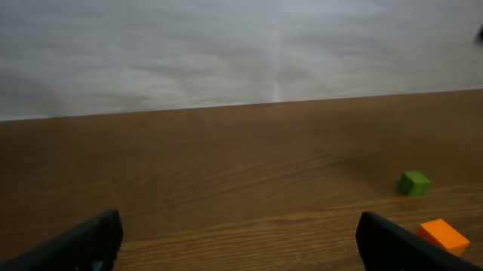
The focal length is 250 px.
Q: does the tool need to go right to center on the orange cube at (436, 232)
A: Yes.
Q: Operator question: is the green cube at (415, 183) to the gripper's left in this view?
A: No.
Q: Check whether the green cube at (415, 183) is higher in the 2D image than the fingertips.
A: Yes.
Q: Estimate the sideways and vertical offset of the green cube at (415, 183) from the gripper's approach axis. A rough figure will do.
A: Right by 0.25 m, down by 0.14 m.
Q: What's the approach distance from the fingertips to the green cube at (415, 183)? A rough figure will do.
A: 0.22 m.
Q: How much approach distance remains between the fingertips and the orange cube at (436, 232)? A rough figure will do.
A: 0.09 m.
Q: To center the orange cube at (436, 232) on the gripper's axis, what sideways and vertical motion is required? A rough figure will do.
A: Right by 0.18 m, down by 0.10 m.
